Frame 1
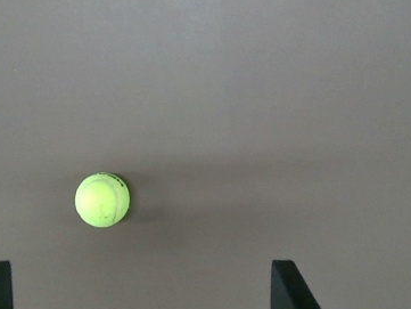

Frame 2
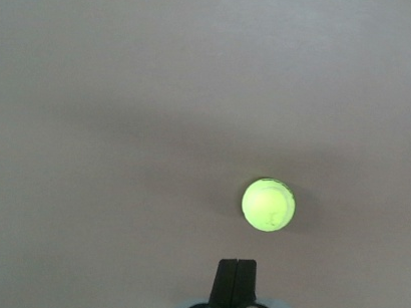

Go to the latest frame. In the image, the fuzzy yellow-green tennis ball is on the right.
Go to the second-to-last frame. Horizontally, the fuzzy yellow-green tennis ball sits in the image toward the left.
